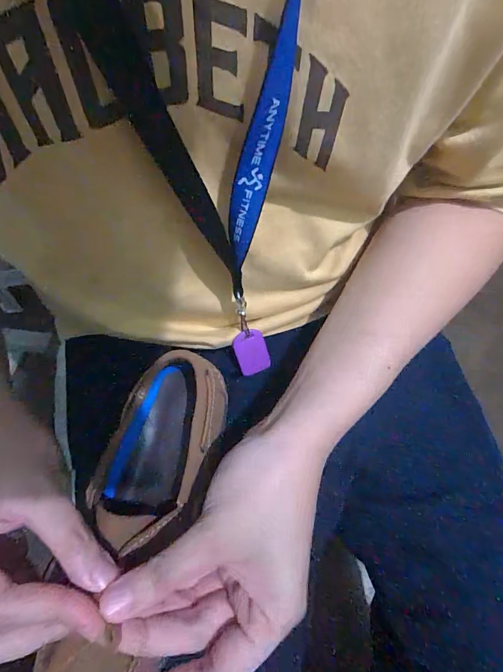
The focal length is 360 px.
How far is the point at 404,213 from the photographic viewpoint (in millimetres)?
281

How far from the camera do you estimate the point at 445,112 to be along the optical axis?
0.659 ft

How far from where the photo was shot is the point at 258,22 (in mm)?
150

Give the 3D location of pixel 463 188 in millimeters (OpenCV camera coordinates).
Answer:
(146, -101, 246)

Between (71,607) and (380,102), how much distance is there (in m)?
0.284

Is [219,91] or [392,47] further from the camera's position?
[219,91]

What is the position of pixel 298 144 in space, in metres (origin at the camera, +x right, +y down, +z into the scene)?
(0.026, -0.104, 0.195)

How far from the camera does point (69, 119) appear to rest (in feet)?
0.528

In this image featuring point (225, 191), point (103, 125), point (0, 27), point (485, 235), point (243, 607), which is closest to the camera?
point (0, 27)

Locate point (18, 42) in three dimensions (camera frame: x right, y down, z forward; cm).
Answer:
(-8.9, -11.2, 13.7)

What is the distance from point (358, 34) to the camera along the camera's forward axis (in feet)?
0.488

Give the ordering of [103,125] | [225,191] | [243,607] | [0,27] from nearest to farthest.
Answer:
[0,27], [103,125], [243,607], [225,191]

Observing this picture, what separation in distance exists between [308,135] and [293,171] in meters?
0.025

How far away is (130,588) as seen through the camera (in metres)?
0.184

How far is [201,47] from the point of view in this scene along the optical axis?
0.525ft

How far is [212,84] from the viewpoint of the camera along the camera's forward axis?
0.566 ft

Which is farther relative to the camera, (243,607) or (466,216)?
(466,216)

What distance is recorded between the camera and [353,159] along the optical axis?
20.2 cm

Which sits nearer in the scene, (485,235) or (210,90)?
(210,90)

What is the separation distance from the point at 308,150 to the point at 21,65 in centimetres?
13.5

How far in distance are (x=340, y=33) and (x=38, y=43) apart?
121mm

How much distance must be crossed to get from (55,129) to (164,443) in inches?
8.88

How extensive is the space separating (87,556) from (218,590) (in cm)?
7.9
